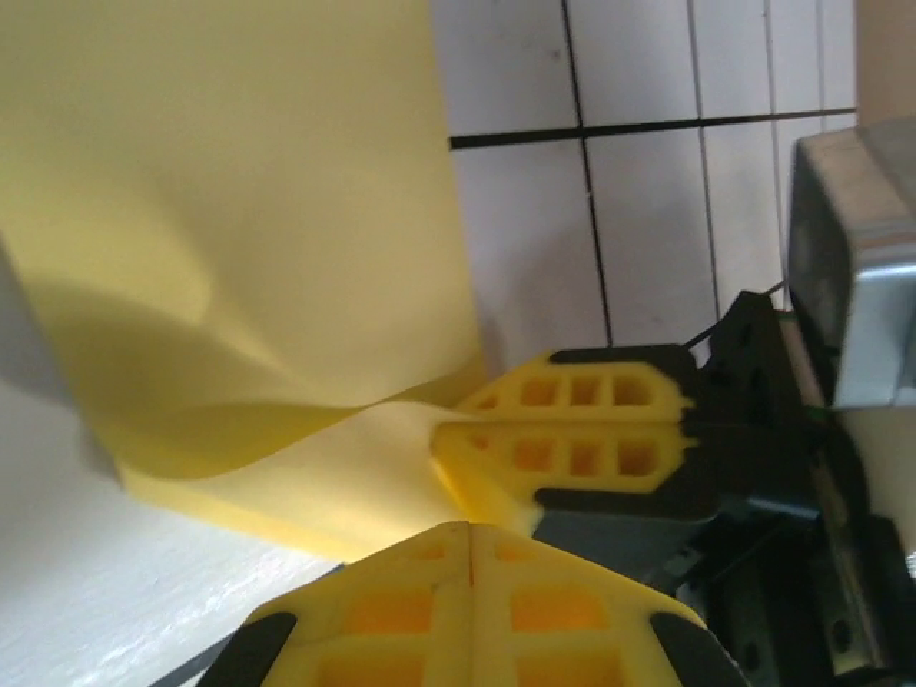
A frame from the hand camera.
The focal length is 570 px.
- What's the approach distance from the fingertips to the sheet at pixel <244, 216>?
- About 53 mm.
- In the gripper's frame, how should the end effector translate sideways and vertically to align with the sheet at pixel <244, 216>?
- You'd move 48 mm to the left and 43 mm up.
